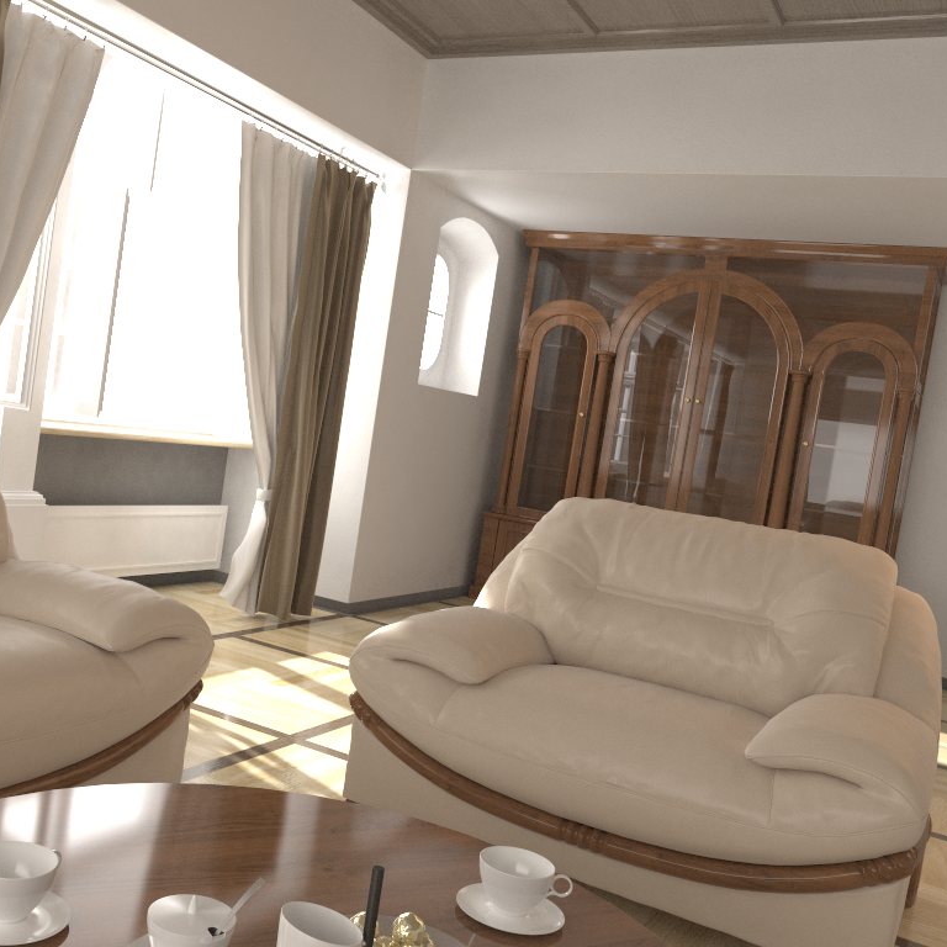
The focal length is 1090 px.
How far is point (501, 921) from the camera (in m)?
1.508
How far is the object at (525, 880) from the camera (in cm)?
150.7
